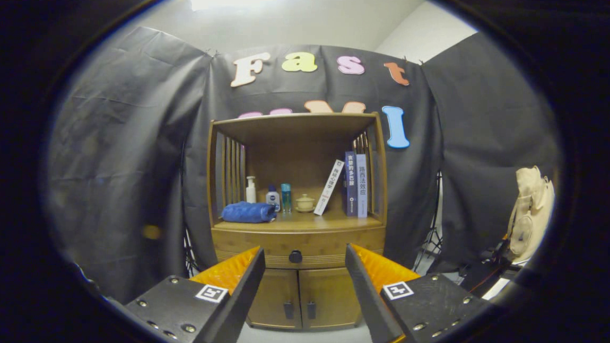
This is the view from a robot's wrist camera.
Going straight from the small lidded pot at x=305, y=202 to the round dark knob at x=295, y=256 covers 327 millimeters.
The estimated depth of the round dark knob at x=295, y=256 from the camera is 409 millimeters.
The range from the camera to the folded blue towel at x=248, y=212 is 537 millimeters.
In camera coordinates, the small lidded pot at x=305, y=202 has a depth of 716 millimeters.
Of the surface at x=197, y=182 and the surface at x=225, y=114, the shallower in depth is the surface at x=197, y=182.
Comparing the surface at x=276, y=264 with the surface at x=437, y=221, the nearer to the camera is the surface at x=276, y=264.
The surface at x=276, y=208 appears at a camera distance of 744 millimeters.
